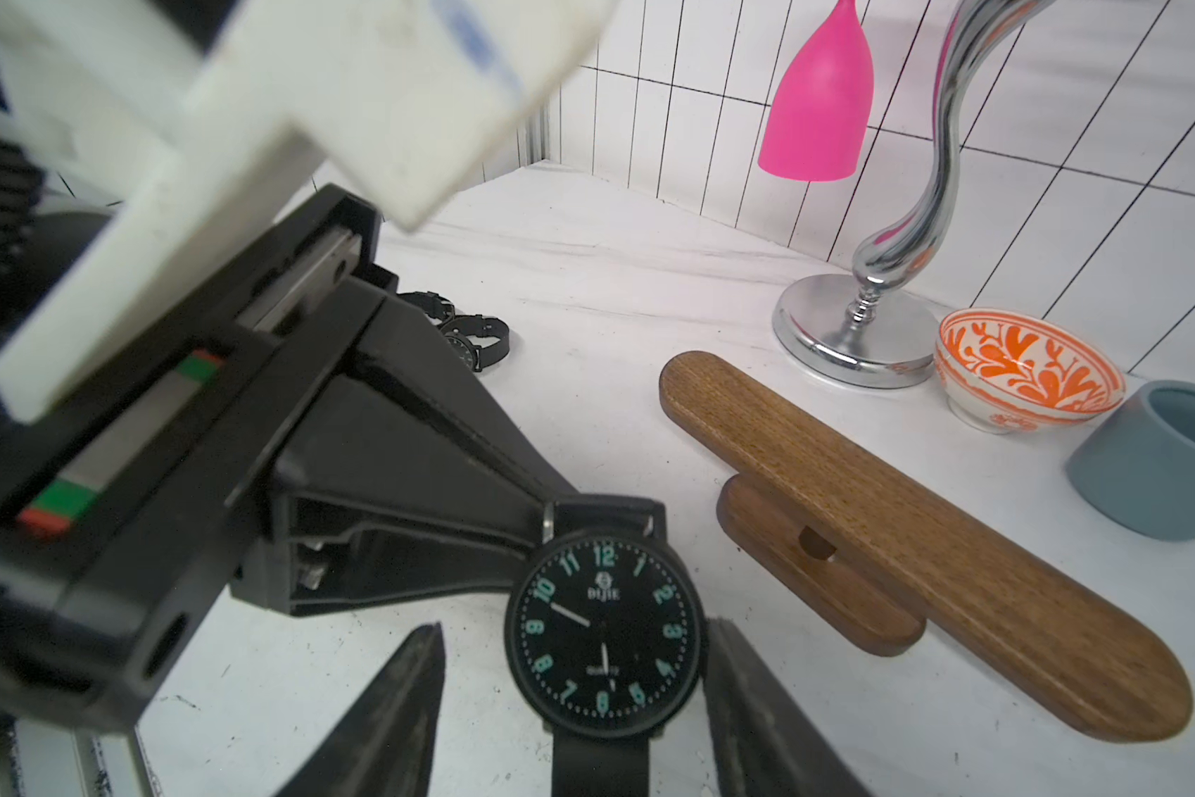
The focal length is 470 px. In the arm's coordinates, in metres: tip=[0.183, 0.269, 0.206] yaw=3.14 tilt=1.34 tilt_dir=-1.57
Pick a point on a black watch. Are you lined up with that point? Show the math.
Black watch: at (603, 626)
Where the gripper would land if lowered straight down: (571, 651)
Gap right in the image ≈ 0.006 m
Gap up in the image ≈ -0.001 m
Image right, in the arm's axes = (cos(yaw), sin(yaw)) = (cos(3.14), sin(3.14)) = (-1.000, 0.002)
Image up, in the arm's axes = (-sin(yaw), cos(yaw)) = (-0.002, -1.000)
Move = gap right * image right + gap up * image up = 0.006 * (-1.000, 0.002) + (-0.001) * (-0.002, -1.000) = (-0.006, 0.001) m
New position = tip + move = (0.183, 0.269) + (-0.006, 0.001) = (0.177, 0.270) m
Length of the move = sqrt((-0.006)^2 + 0.001^2) = 0.006 m
Lined up (within 0.02 m)? 0.006 < 0.02, so yes
